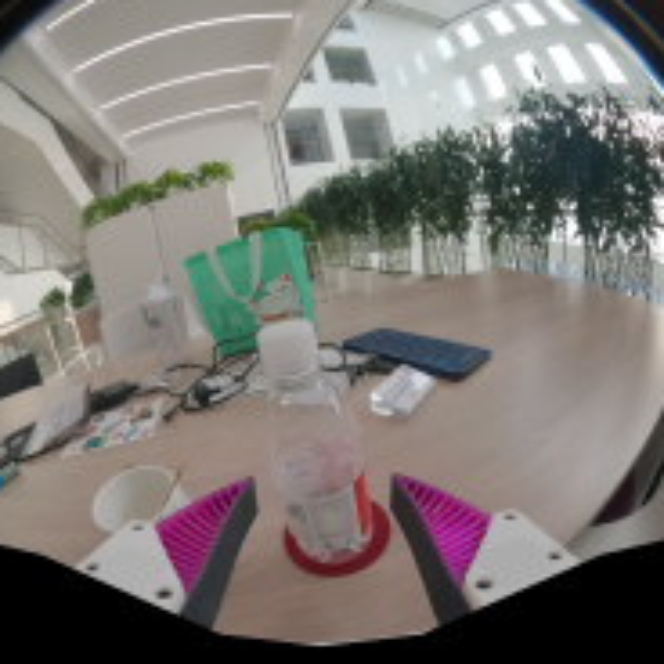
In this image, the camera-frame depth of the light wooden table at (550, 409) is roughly 25.7 cm.
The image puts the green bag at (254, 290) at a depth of 65.3 cm.
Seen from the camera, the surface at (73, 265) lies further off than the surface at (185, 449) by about 397.3 cm.
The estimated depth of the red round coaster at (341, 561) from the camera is 15.6 cm.
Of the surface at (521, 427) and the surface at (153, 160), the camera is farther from the surface at (153, 160).
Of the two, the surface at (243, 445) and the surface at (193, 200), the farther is the surface at (193, 200).
